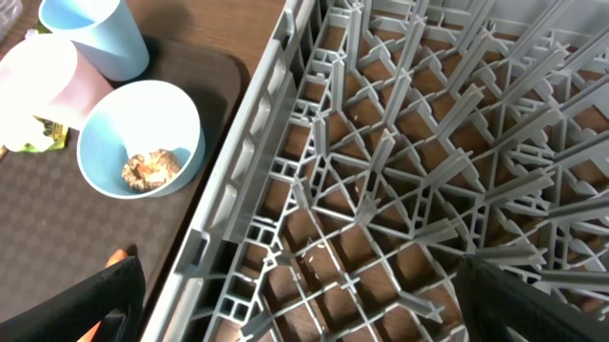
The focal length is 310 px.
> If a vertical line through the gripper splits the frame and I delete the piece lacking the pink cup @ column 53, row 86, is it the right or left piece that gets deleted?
right
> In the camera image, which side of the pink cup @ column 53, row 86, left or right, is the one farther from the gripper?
left
